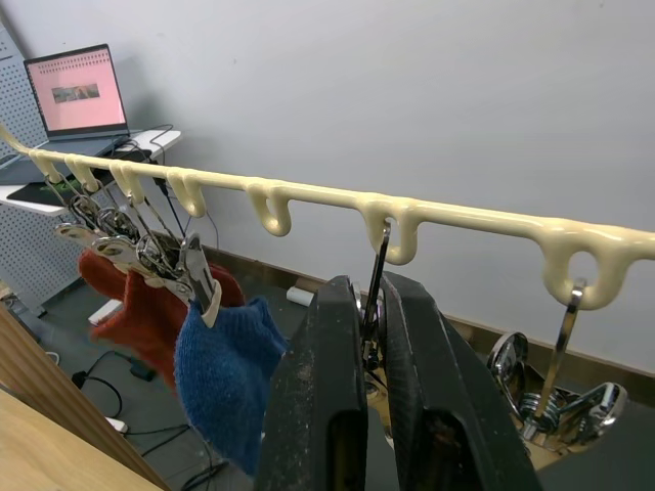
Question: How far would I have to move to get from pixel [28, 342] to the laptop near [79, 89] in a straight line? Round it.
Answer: around 89 cm

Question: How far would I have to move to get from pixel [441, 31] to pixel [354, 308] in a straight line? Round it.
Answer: around 75 cm

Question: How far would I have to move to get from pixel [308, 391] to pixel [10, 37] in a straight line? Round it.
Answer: around 166 cm

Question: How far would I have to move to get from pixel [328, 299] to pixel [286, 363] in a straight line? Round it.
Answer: around 2 cm

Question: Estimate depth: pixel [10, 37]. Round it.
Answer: around 123 cm

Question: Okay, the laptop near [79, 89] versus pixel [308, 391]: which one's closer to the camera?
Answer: pixel [308, 391]

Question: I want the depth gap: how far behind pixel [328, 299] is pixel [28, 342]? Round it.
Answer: around 38 cm

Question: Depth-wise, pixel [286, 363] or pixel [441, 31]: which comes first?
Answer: pixel [286, 363]

